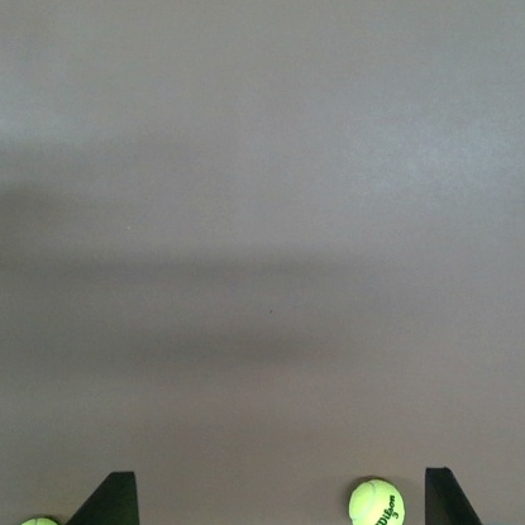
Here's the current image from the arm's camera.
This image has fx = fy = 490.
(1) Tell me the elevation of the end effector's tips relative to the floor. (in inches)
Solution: Approximately 16.9 inches.
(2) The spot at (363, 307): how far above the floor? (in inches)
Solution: Approximately 0.0 inches.
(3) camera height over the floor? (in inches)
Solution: Approximately 22.7 inches.
